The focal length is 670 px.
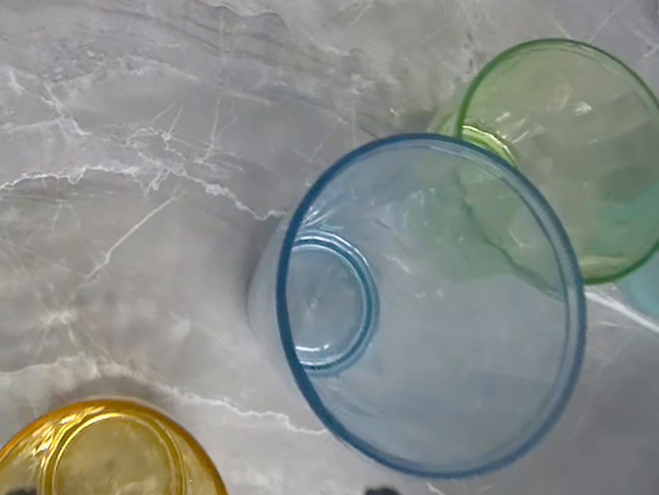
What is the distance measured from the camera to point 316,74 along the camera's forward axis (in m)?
0.333

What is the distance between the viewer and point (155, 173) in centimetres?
30.9

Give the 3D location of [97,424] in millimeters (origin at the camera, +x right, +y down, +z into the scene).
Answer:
(-103, 71, 295)

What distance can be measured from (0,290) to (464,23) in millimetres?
260

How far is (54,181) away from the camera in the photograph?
29.7 cm

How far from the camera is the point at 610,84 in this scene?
0.275 meters

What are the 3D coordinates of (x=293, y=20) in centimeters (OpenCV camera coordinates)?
(-2.0, -10.8, 33.2)

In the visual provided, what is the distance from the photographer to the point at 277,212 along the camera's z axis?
1.059 ft

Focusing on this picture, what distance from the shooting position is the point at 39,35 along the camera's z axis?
0.980 feet

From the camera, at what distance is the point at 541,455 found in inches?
13.64

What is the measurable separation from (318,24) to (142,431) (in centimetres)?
19.9

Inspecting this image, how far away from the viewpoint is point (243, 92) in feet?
1.059

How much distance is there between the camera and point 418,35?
0.349m

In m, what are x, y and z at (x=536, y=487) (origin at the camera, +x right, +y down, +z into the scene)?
(0.088, 0.098, 0.345)
